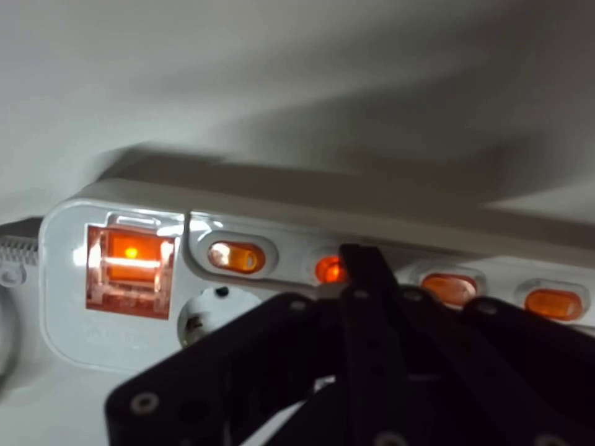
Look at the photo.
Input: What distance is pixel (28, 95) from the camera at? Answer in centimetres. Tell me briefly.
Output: 18.9 centimeters.
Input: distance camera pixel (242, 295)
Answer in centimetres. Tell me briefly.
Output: Depth: 17.2 centimeters.
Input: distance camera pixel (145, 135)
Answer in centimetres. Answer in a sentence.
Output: It's about 19.5 centimeters away.
